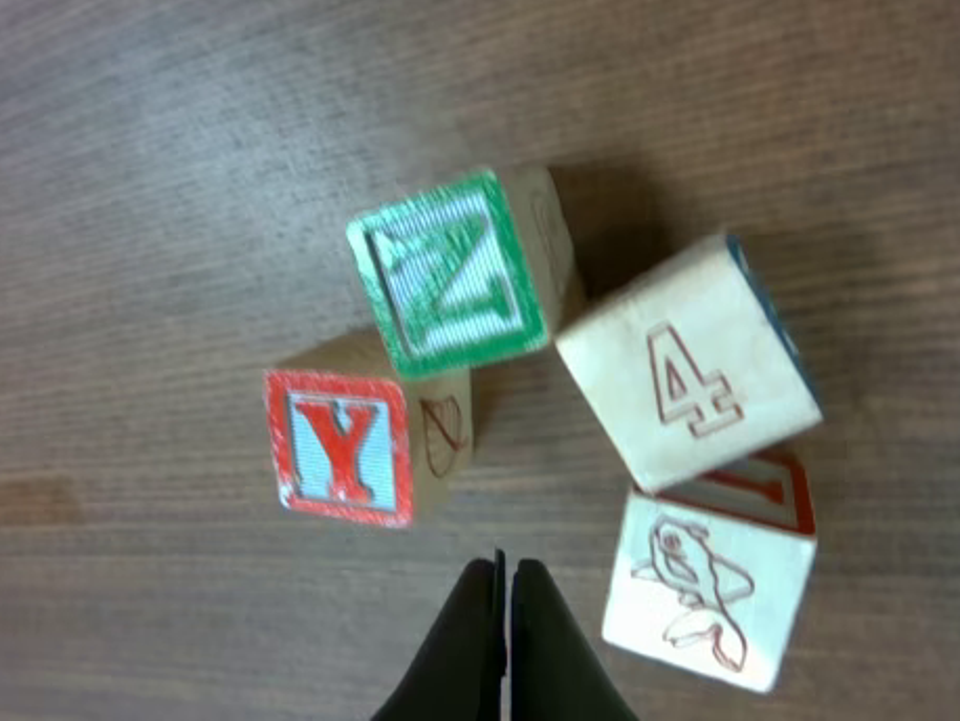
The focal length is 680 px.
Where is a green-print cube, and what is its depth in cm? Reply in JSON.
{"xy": [464, 252], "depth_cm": 11.0}
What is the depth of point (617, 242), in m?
0.131
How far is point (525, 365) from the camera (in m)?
0.144
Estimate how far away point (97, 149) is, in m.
0.166
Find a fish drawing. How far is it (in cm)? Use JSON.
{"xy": [711, 583], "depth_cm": 11.1}
